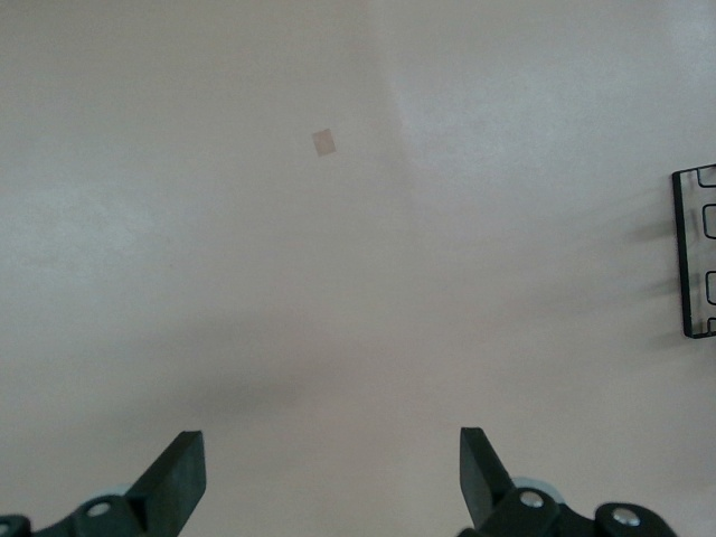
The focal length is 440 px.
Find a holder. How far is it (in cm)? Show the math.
Pixel: (696, 252)
Edge pixels: (693, 168), (693, 338)
Size in pixels = 338 - 168 = 170 px
True size ≈ 22.8 cm
Depth = focal length × true size / size in pixels = 440 × 22.8 / 170 = 59.0 cm
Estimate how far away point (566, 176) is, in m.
0.561
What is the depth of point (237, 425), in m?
0.590
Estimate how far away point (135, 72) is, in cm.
53.3
